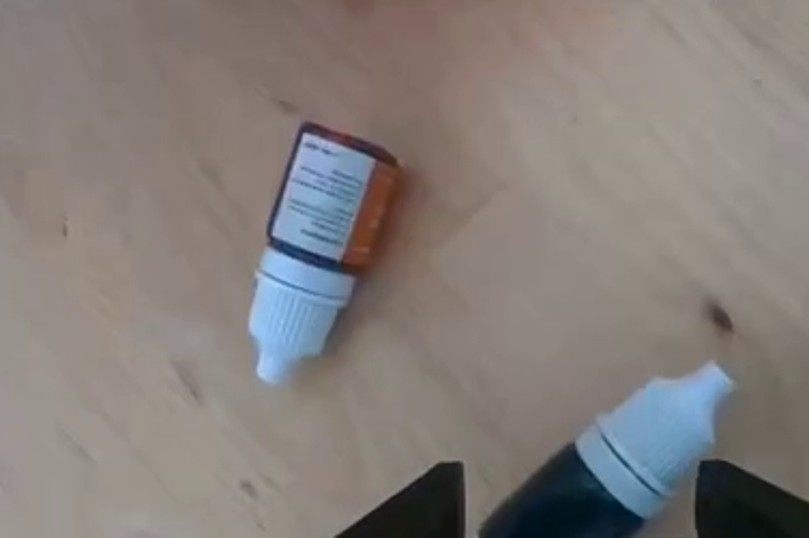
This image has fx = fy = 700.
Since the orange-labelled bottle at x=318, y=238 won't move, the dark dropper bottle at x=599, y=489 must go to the left in the image to meet it.
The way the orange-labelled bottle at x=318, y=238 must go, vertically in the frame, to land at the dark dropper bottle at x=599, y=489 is down.
